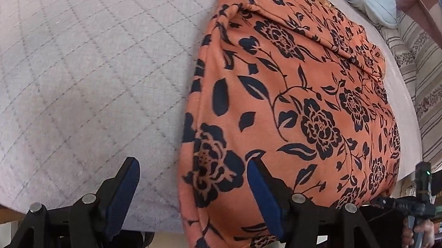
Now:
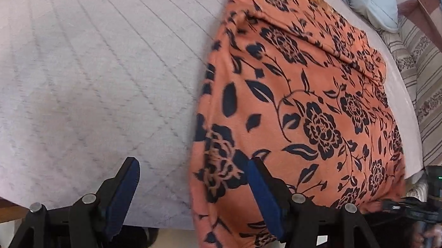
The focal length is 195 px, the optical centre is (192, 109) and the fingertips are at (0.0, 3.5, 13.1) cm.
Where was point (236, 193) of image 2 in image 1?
[229, 196]
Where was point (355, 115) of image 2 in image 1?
[354, 112]
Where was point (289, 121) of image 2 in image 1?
[286, 119]
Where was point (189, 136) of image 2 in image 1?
[177, 136]
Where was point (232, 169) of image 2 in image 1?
[223, 171]
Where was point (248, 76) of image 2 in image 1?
[241, 72]
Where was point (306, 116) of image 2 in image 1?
[304, 113]
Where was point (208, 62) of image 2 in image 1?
[198, 57]
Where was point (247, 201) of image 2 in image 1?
[241, 204]
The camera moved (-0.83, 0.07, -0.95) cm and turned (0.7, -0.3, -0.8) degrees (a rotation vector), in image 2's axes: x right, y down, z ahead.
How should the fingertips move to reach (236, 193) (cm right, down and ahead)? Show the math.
In image 1: (229, 196)
Lens distortion: small
Corrected for the turn = (229, 196) rotated by (-0.7, 0.3, 0.8) degrees = (229, 199)
Shift in x = 229 - 236 = -7 px, too small to triangulate
Depth by eye ≈ 14.3 cm
Right of the camera ≈ 3.6 cm
Down from the camera ≈ 6.8 cm
From the fingertips = (right, down, depth) - fingertips = (3.6, 6.8, 14.3) - (0.0, 3.5, 13.1) = (3.6, 3.3, 1.2) cm
Would the fingertips close on that exact spot? no
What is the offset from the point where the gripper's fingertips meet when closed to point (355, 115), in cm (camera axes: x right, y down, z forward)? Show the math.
In image 1: (354, 112)
Lens distortion: too large to triangulate
Depth by eye ≈ 21.6 cm
Right of the camera ≈ 24.4 cm
Down from the camera ≈ 1.0 cm
From the fingertips = (right, down, depth) - fingertips = (24.4, 1.0, 21.6) - (0.0, 3.5, 13.1) = (24.4, -2.5, 8.5) cm
Would the fingertips close on that exact spot? no
